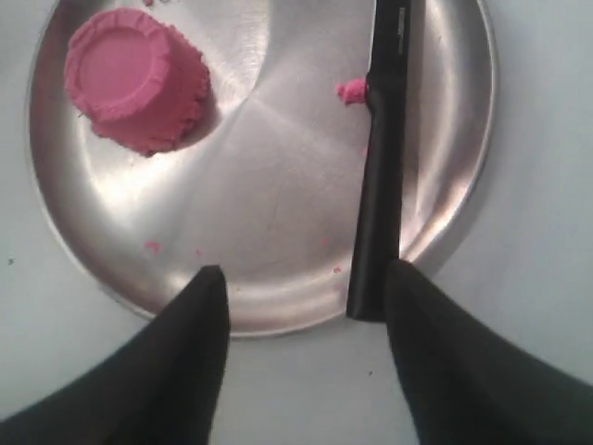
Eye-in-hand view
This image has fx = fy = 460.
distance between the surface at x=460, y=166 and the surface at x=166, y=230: 6.5 inches
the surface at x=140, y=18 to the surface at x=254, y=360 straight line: 7.5 inches
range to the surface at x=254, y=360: 9.4 inches
